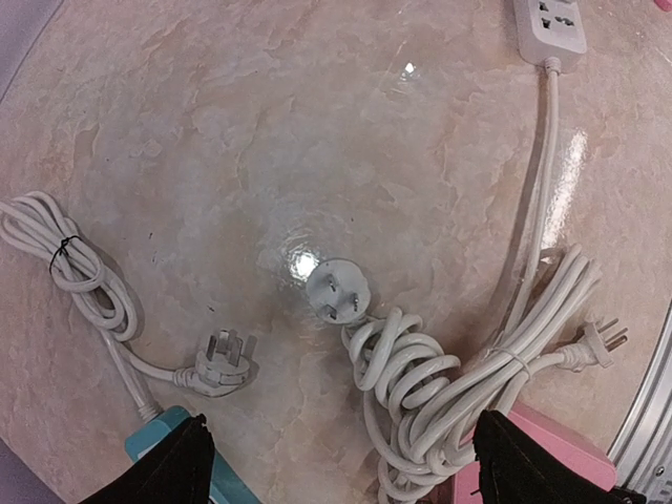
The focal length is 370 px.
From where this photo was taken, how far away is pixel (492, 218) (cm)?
23.5 centimetres

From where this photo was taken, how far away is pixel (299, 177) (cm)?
24.7 centimetres

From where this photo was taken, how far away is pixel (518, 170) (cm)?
23.7 centimetres

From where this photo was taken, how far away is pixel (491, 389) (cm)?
17.1 centimetres

